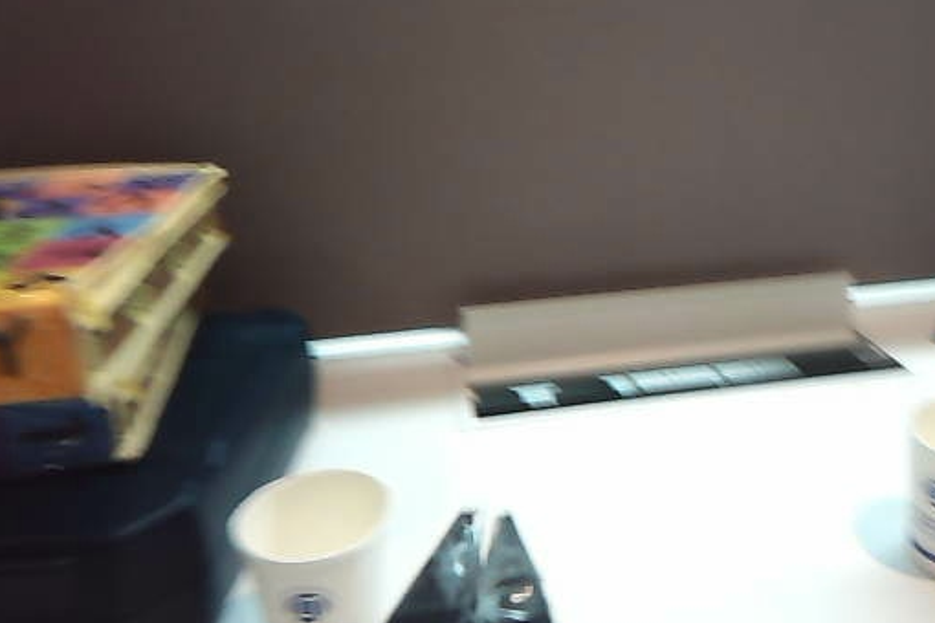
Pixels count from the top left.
- The cup near (310, 532) sideways from the fingers: how far?
- left 12.4 centimeters
